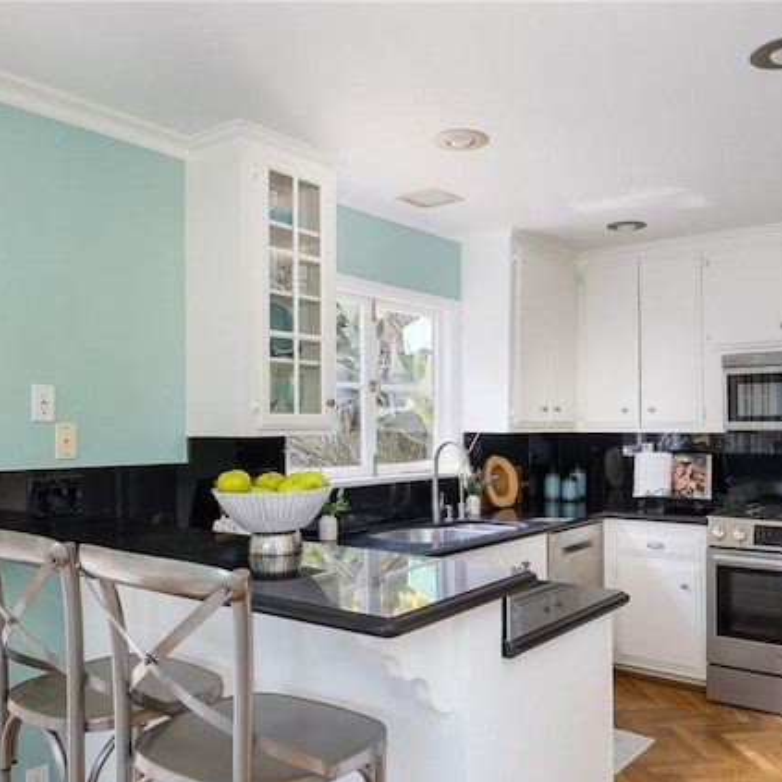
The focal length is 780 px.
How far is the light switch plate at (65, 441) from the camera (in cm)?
242.6
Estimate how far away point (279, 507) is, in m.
1.833
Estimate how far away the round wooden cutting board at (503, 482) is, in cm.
428.5
